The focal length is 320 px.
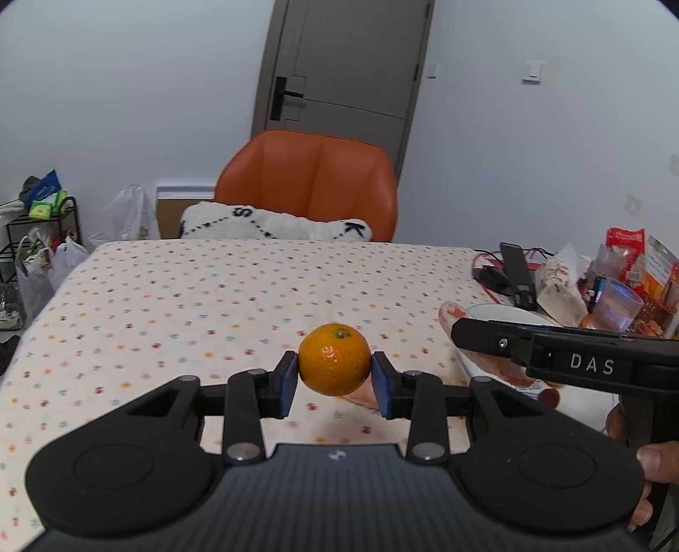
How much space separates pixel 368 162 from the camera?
2.501 ft

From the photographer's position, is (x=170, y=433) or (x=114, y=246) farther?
(x=114, y=246)

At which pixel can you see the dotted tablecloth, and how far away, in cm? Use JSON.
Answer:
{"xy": [212, 297], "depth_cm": 33.2}

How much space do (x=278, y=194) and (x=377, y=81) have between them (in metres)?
1.149

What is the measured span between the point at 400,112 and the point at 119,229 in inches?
63.48

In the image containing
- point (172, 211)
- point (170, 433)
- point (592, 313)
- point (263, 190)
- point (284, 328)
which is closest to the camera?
point (170, 433)

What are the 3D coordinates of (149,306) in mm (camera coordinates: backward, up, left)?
(-295, -24, 202)

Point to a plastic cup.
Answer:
(615, 304)

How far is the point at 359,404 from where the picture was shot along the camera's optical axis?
24.1 cm

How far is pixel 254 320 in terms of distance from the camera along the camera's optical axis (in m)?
0.312

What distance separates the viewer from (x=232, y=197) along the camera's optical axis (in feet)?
2.473

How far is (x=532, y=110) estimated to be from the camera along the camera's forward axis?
33.96 inches

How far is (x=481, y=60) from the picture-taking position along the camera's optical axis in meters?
1.046

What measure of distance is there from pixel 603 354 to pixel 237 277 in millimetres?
371

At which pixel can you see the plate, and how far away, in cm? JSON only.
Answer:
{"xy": [501, 312], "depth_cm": 34.2}

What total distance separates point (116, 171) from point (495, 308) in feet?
5.763

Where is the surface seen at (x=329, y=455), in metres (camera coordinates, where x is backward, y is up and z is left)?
(-0.059, -0.036, 0.002)

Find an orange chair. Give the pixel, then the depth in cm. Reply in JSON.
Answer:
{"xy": [310, 183], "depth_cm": 81.2}

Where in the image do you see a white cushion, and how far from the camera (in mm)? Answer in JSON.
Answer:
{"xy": [276, 223], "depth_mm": 728}

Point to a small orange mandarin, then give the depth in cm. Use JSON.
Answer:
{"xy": [334, 359], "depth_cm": 13.8}

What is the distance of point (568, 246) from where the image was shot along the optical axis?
0.463m

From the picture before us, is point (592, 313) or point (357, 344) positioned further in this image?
point (592, 313)

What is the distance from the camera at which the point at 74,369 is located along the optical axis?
19.6 centimetres
